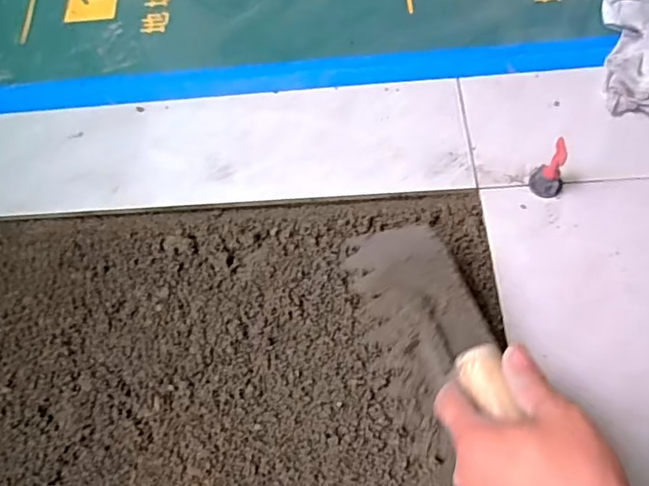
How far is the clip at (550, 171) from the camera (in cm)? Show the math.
Endpoints: (566, 146), (531, 192)
Actual size ≈ 5.6 cm
Size in pixels = sqrt((566 - 531)^2 + (192 - 146)^2) = 58 px
Focal length ≈ 540 px
Distance = focal length * actual size / size in pixels = 540 * 5.6 / 58 = 52.1 cm
